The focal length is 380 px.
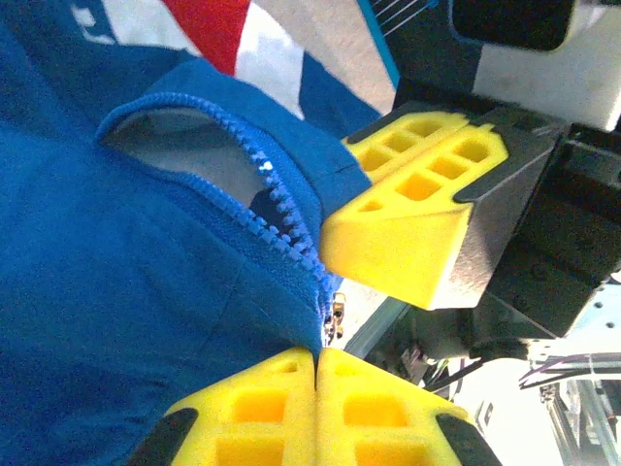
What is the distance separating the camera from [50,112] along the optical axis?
0.208 m

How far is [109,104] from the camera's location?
0.224 metres

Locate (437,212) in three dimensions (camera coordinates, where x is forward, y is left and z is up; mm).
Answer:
(92, -31, 5)

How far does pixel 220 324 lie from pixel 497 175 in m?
0.084

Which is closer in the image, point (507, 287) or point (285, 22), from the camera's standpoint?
point (507, 287)

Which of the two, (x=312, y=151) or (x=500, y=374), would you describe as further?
(x=500, y=374)

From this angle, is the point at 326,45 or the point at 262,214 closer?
the point at 262,214

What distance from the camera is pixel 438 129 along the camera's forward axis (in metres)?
0.122

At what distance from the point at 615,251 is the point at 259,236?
109 millimetres

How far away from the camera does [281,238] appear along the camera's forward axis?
0.093 m

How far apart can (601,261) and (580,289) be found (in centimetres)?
1.1

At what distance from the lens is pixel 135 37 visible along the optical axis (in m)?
0.266

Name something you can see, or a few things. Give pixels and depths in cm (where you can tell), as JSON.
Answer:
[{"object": "small metal slider", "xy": [337, 316]}, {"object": "zipper teeth", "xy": [282, 208], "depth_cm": 9.1}]

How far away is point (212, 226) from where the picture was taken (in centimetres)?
10.2

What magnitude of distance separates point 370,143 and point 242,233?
0.167ft

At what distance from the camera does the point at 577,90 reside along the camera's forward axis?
0.123 metres

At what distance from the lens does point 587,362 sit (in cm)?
62.7

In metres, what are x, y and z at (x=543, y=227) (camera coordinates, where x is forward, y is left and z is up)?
(0.129, -0.080, 0.002)
